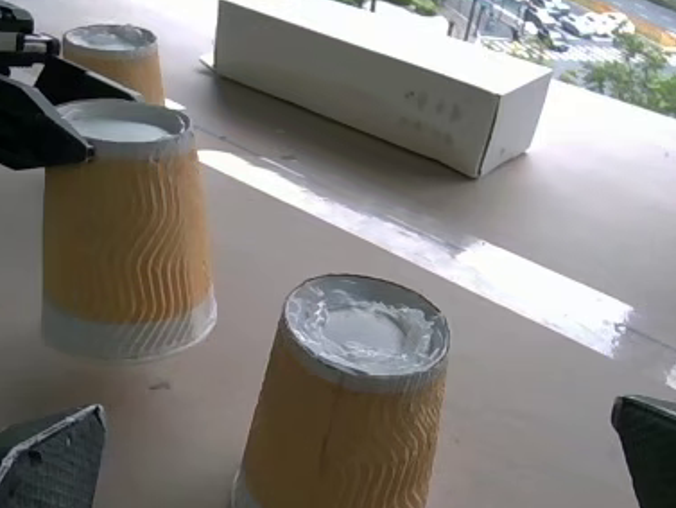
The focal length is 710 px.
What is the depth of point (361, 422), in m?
0.218
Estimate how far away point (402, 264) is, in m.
0.409
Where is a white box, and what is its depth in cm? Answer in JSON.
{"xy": [456, 103], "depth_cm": 50.1}
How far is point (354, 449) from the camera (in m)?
0.222
